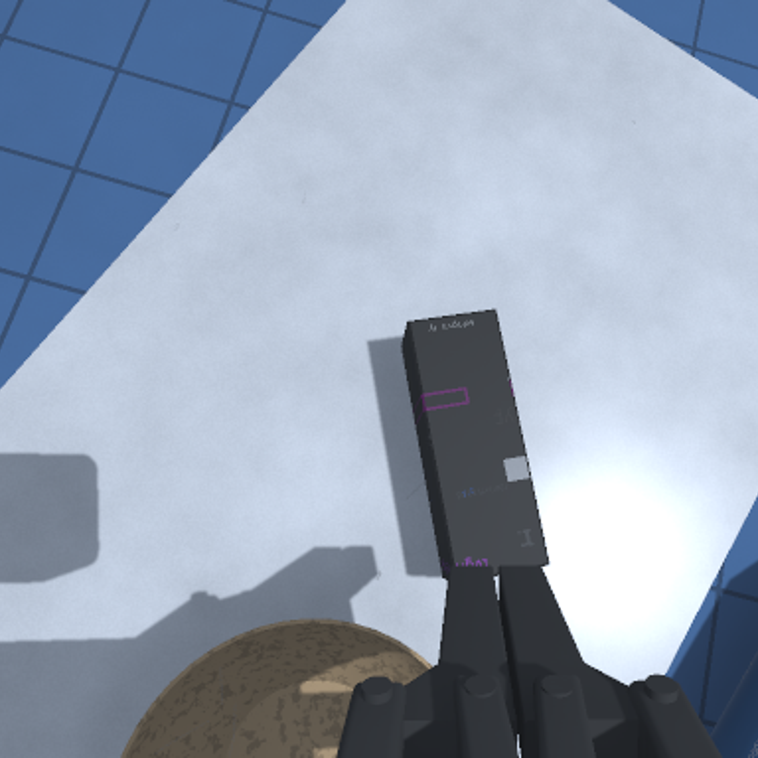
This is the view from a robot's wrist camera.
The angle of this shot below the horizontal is 77 deg.
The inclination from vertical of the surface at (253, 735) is 90 deg.
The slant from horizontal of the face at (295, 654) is 54 deg.
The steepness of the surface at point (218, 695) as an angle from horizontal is 55 deg.
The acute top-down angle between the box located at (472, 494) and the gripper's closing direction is 80 deg.
